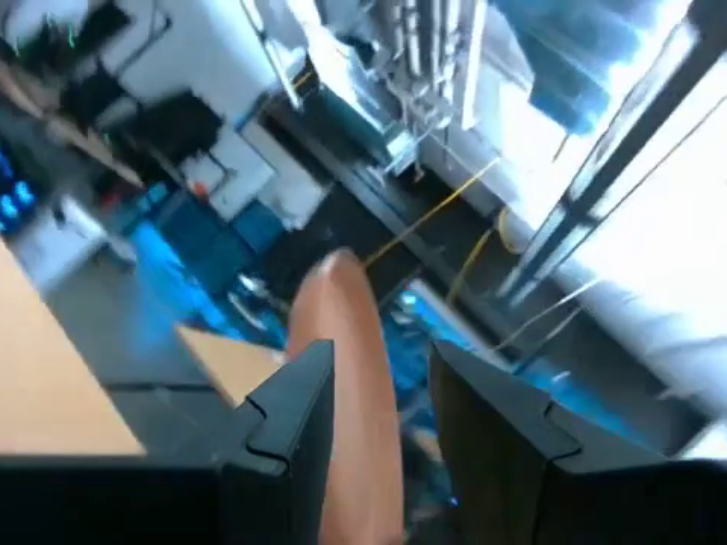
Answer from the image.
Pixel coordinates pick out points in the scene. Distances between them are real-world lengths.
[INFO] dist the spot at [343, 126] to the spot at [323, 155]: 0.36 metres
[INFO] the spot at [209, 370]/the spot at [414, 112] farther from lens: the spot at [414, 112]
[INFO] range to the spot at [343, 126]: 4.97 metres
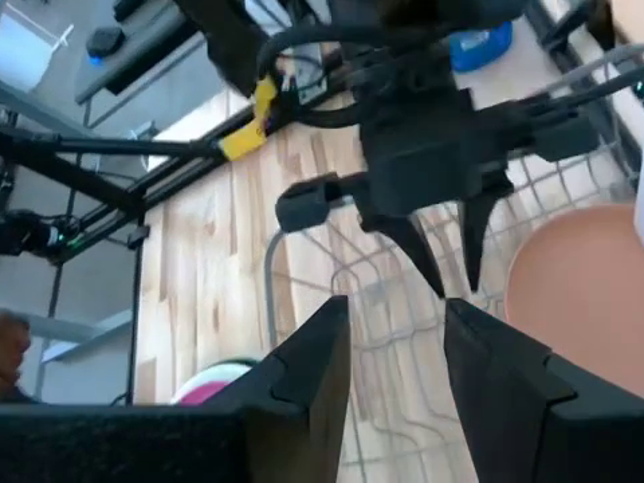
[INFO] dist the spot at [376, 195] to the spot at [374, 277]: 0.33 metres
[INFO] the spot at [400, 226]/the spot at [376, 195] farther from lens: the spot at [400, 226]
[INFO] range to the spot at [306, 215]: 0.26 metres
